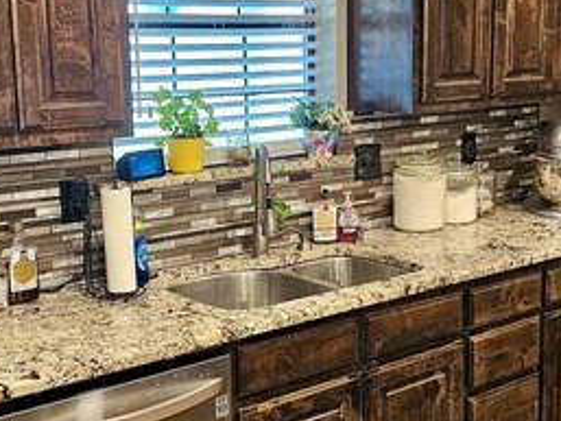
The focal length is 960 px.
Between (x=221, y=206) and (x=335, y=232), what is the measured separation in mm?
433

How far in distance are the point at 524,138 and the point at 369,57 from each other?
976 mm

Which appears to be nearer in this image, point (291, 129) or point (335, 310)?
point (335, 310)

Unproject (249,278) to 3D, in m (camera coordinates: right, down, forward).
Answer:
(-0.09, 0.21, 3.02)

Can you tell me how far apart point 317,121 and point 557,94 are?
40.4 inches

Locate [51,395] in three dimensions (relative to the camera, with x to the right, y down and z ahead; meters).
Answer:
(-0.49, 0.40, 2.09)

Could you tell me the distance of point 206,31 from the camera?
319cm

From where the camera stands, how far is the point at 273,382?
2490mm

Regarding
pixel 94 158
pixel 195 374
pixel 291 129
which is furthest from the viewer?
pixel 291 129

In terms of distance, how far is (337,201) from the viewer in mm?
3427

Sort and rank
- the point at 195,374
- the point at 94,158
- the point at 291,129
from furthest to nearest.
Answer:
1. the point at 291,129
2. the point at 94,158
3. the point at 195,374

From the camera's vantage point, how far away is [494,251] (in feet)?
10.3

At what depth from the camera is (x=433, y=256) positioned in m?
3.09

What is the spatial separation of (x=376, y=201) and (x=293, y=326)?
1147 millimetres

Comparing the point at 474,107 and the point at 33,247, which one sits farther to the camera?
the point at 474,107

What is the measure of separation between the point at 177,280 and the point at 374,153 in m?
1.01

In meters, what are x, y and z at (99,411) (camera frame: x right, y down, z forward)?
(-0.40, 0.45, 2.14)

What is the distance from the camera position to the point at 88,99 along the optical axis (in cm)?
248

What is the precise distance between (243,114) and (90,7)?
37.4 inches

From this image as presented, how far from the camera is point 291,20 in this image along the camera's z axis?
134 inches

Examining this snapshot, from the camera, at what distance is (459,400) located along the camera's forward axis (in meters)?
2.99

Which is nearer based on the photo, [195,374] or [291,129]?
[195,374]

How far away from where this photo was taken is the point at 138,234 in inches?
111
